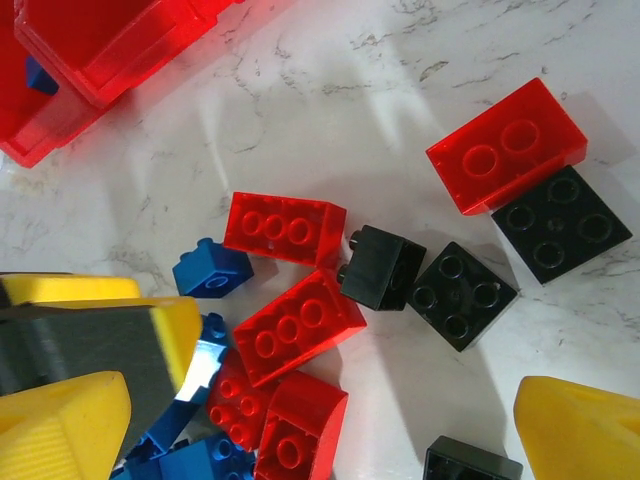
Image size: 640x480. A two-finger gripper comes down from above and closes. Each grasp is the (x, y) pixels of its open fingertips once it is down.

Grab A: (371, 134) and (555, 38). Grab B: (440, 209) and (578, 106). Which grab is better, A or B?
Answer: B

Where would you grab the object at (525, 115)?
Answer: [[486, 102], [629, 279]]

